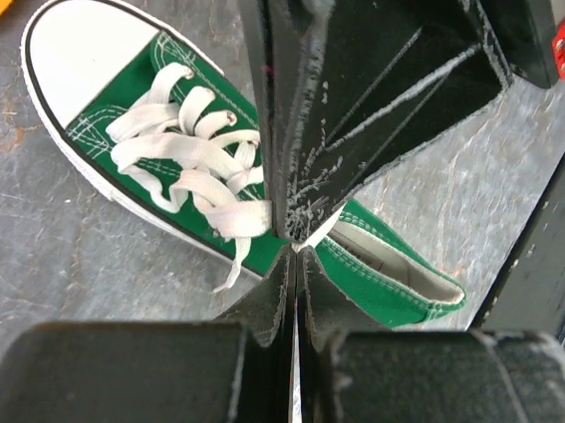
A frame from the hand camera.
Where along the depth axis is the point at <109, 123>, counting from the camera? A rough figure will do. 20 centimeters
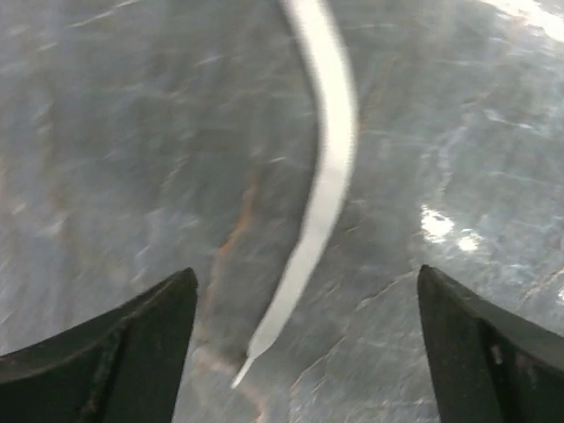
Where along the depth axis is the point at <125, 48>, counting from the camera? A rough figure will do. 15 centimeters
